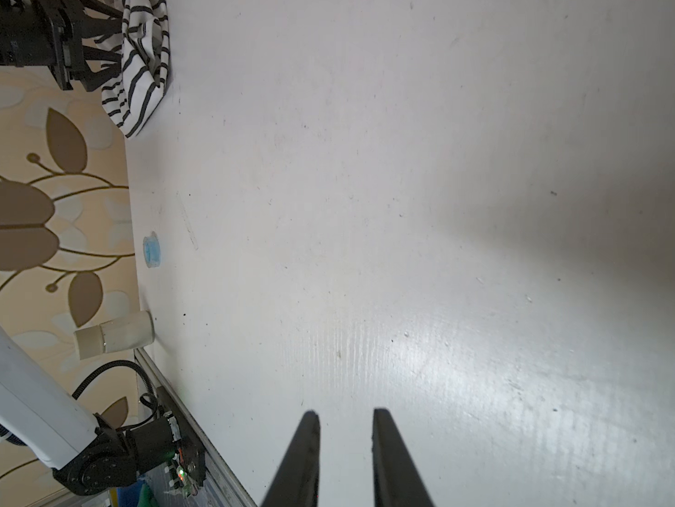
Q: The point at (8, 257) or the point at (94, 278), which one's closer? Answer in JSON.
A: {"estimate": "point at (8, 257)"}
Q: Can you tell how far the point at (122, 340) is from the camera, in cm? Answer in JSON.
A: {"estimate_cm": 58.0}
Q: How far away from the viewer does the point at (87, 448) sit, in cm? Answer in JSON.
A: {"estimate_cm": 42.2}
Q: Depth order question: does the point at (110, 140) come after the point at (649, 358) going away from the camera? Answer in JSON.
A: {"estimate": true}
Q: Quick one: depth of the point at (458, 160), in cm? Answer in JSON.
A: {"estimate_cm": 14.6}
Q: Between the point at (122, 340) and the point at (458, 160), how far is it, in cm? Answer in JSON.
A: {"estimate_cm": 65.8}
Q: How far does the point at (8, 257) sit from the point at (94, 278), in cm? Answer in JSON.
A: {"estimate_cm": 13.3}
